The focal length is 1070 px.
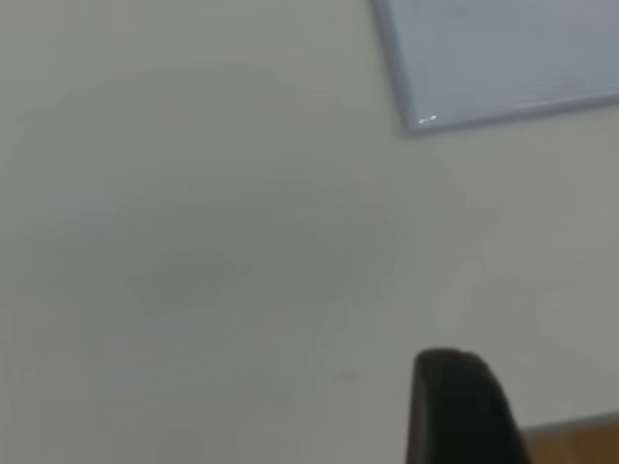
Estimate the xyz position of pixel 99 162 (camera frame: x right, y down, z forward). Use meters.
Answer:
(-0.103, -0.034, 0.523)

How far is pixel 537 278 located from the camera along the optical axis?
1.668 feet

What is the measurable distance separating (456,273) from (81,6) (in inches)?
9.40

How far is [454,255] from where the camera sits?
51.1 centimetres

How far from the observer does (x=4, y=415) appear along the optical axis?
0.472 m

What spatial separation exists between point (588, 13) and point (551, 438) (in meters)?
0.220

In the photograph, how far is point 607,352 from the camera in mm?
496

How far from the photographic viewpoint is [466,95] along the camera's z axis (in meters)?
0.544

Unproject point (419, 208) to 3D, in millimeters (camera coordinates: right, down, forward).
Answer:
(52, -11, 520)

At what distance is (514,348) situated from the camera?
1.623 feet

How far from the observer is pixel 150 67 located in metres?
0.545

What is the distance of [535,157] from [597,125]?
0.035 meters

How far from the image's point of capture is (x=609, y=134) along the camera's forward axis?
0.538 meters

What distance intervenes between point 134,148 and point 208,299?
0.088 metres

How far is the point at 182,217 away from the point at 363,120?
10.3cm

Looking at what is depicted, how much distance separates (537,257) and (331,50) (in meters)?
0.147

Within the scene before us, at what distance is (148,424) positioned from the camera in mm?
474

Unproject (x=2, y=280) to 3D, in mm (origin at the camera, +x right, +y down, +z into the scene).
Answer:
(-143, 23, 497)
